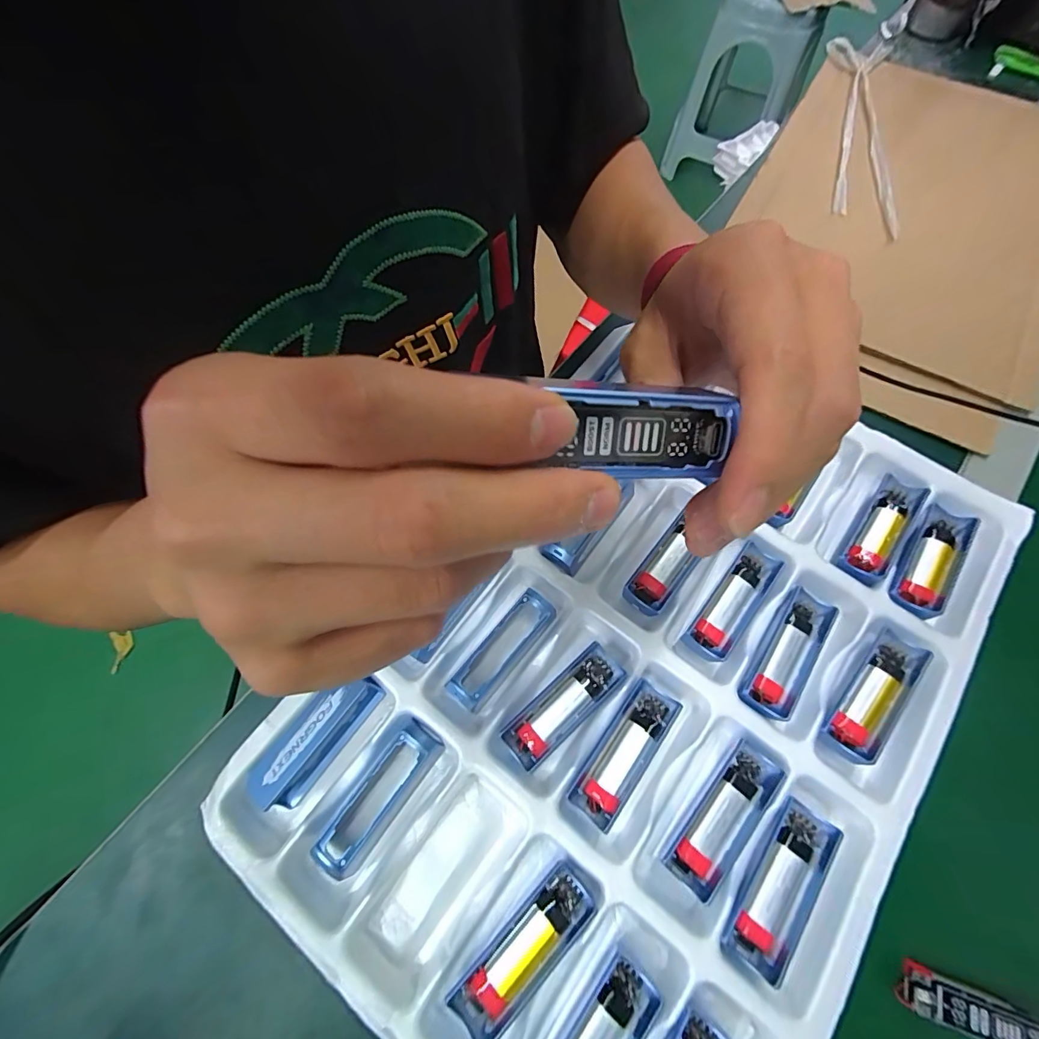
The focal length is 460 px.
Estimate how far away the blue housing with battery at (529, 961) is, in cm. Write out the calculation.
Opposite edges: (580, 880), (467, 1027)
True span: about 9.2 cm
Apparent span = sqrt((580 - 467)^2 + (1027 - 880)^2) = 185 px
Distance from the camera = focal length * true span / apparent span = 460 * 9.2 / 185 = 22.9 cm
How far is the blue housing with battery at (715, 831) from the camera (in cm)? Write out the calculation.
Opposite edges: (765, 754), (683, 883)
True span: about 8.4 cm
Apparent span = sqrt((765 - 683)^2 + (883 - 754)^2) = 153 px
Distance from the camera = focal length * true span / apparent span = 460 * 8.4 / 153 = 25.3 cm
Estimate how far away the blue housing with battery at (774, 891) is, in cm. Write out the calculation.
Opposite edges: (808, 810), (742, 965)
True span: about 8.7 cm
Apparent span = sqrt((808 - 742)^2 + (965 - 810)^2) = 168 px
Distance from the camera = focal length * true span / apparent span = 460 * 8.7 / 168 = 23.8 cm
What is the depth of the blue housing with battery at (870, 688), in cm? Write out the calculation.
Opposite edges: (906, 643), (843, 753)
True span: about 7.5 cm
Apparent span = sqrt((906 - 843)^2 + (753 - 643)^2) = 127 px
Distance from the camera = focal length * true span / apparent span = 460 * 7.5 / 127 = 27.2 cm
